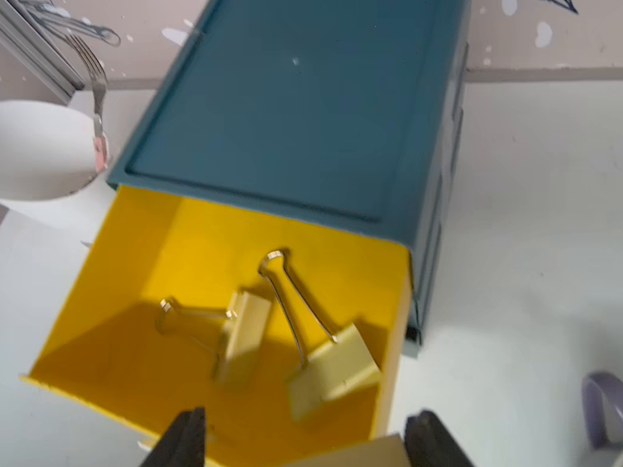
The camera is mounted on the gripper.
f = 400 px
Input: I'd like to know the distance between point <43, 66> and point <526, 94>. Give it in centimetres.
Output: 72.1 cm
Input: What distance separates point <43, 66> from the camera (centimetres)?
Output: 63.7 cm
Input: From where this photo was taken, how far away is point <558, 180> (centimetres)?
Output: 40.6 cm
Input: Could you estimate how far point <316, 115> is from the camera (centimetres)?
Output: 22.1 cm
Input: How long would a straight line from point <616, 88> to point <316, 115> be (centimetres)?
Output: 39.5 cm
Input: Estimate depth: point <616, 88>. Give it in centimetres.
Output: 43.1 cm
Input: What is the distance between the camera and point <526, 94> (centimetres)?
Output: 45.4 cm
